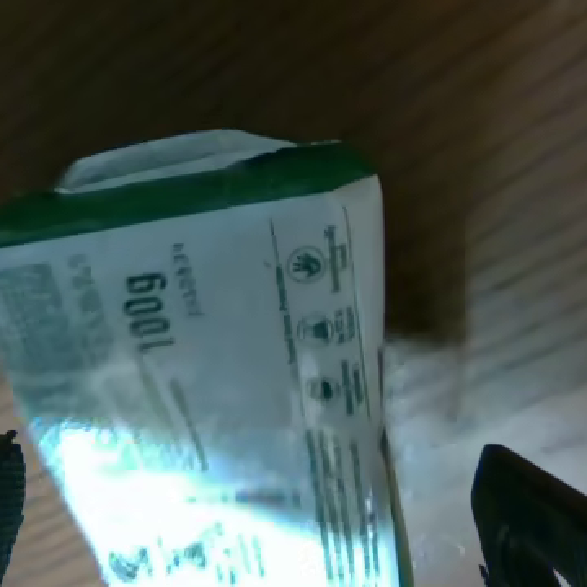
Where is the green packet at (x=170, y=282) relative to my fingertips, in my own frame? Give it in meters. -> left: 0.009 m, up: 0.045 m and back: 0.012 m
